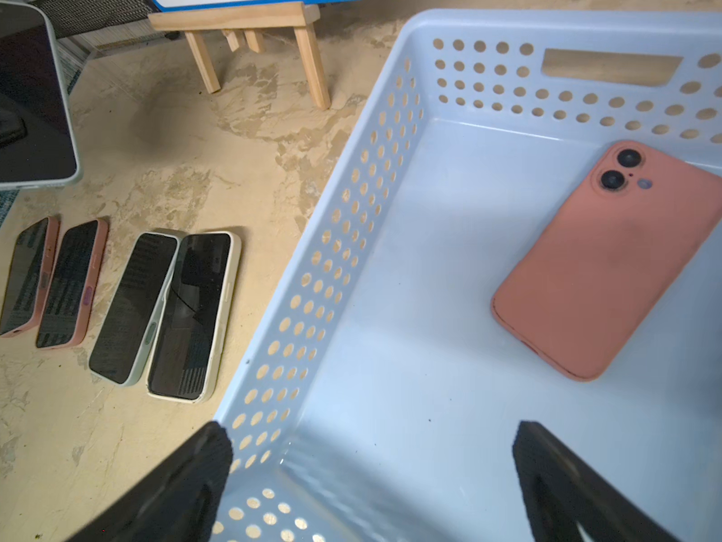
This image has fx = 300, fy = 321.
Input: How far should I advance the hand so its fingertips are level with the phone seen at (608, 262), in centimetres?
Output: Roughly 11.7 centimetres ahead of the tips.
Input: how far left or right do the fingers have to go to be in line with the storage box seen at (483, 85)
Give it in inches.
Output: For the storage box seen at (483, 85): 3.2 inches to the right.
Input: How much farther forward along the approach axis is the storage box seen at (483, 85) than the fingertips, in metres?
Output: 0.202 metres ahead.
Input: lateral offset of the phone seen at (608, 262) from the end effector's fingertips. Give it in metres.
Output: That's 0.153 metres to the right.
